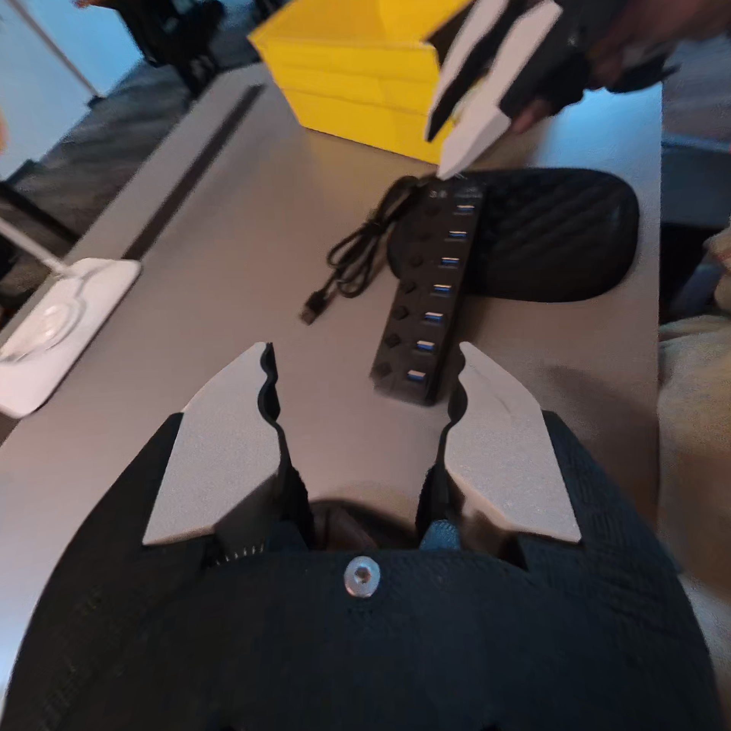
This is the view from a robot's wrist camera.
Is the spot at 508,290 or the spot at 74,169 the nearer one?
the spot at 508,290
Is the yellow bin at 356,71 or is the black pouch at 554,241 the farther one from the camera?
the yellow bin
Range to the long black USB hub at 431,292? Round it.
22 centimeters
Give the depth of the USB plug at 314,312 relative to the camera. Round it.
28 centimeters
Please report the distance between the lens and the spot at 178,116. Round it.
261 centimeters
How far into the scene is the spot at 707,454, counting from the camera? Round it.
14 centimeters
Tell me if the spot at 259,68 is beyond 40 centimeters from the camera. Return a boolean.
true
